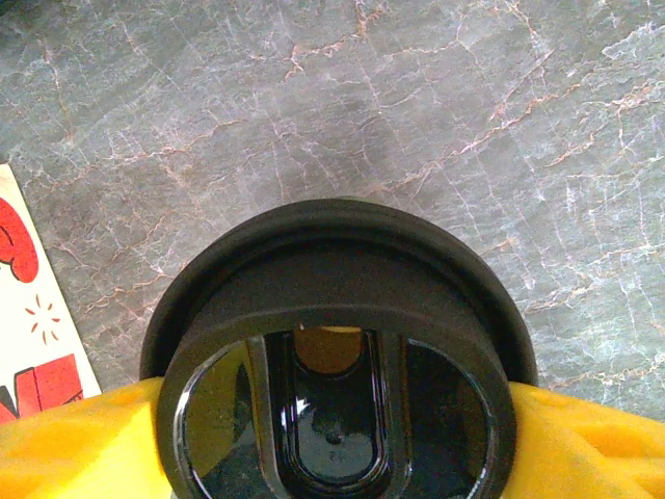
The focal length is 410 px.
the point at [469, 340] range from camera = 70 mm
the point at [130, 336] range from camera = 212 mm
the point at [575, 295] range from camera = 196 mm
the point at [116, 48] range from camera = 173 mm
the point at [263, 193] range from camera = 188 mm
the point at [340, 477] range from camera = 88 mm
